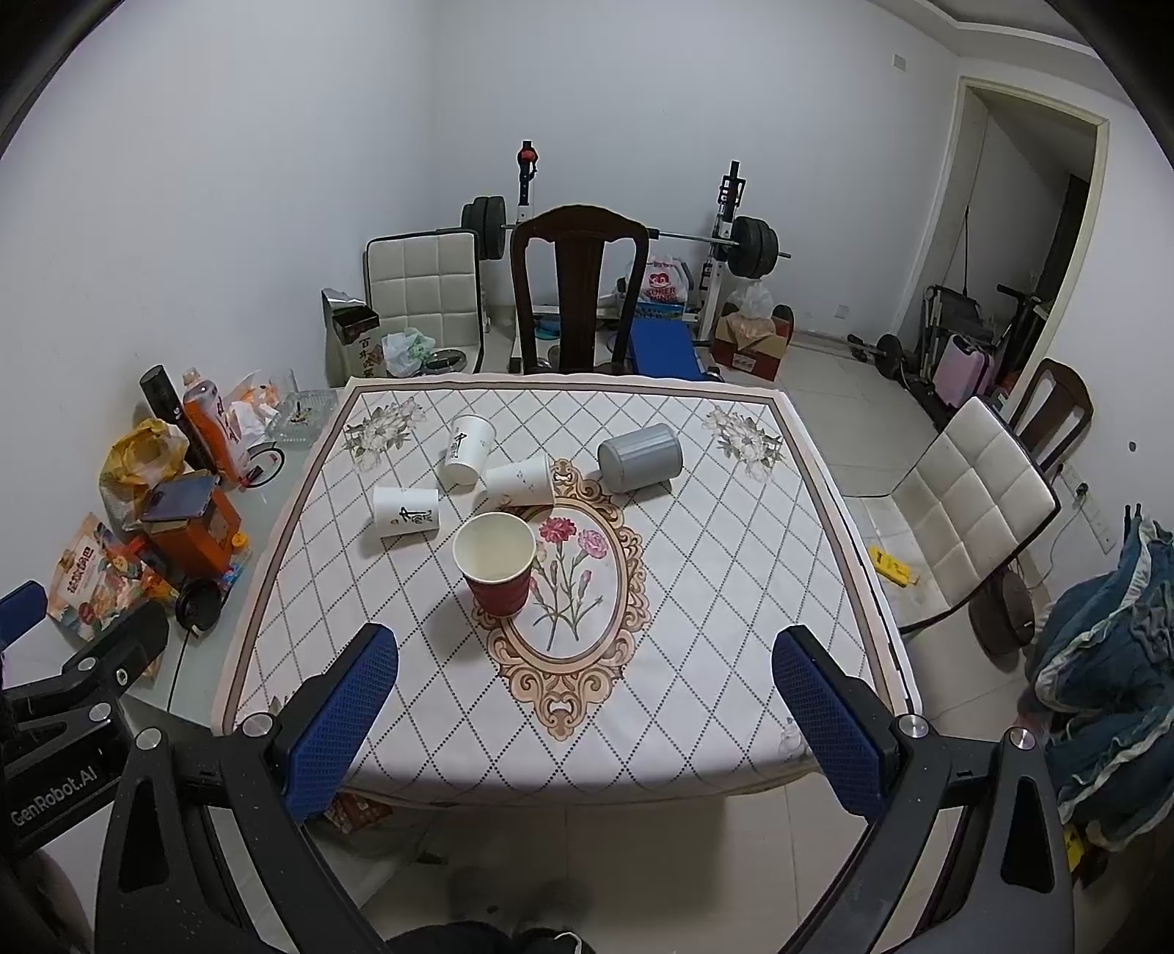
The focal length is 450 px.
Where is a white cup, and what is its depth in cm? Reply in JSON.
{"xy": [470, 439], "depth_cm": 64.9}
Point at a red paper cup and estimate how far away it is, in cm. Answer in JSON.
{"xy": [495, 544], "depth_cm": 47.7}
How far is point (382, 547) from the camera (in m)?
0.584
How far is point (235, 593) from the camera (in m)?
0.509
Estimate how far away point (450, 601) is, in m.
0.538
